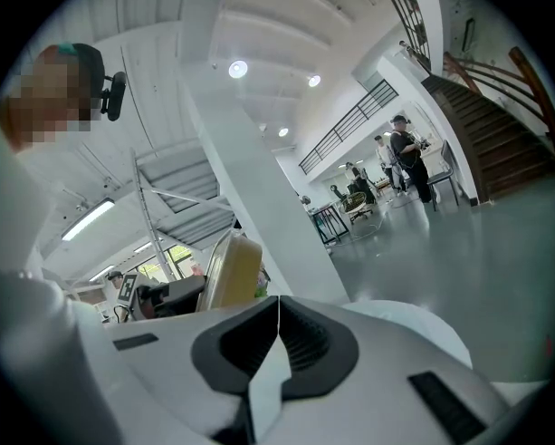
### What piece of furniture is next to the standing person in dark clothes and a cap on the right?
A chair is next to that person.

### Tell me the distance from the viewpoint to point (348,273). In centimeters, please.
158

### Along the camera's depth axis, how much farther is point (332,149) than point (167,315), in centimeters?
511

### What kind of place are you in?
I'm in a large indoor space with white walls, a high ceiling and a smooth grey floor.

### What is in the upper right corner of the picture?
It's a staircase with a wooden handrail.

### Does the camera see point (385,133) at a greater distance than point (339,136)?
No.

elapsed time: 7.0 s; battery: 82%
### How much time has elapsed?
7.0 seconds have elapsed.

### which is deeper point (169,159) or the point at (228,268)
point (169,159)

